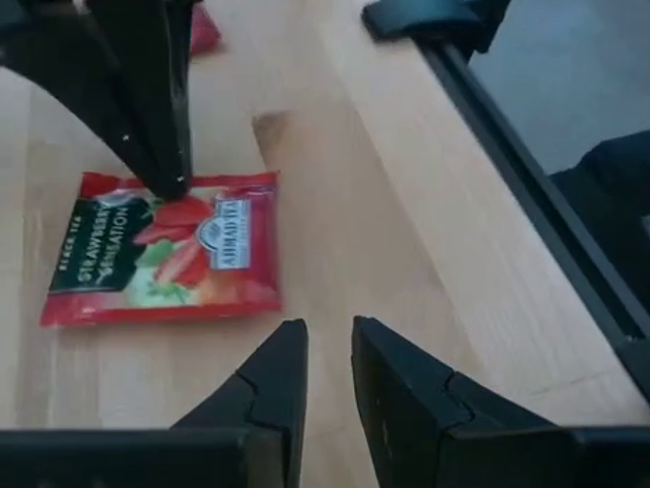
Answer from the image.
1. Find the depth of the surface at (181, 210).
Approx. 16.2 centimeters
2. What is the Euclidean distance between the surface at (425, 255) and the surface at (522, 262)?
Approx. 3.4 centimeters
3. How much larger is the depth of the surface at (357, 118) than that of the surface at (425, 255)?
Approx. 3.5 centimeters
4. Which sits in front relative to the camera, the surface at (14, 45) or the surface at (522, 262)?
The surface at (14, 45)
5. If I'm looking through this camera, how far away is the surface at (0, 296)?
Approx. 14.1 centimeters
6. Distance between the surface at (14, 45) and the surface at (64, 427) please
Approx. 11.3 centimeters
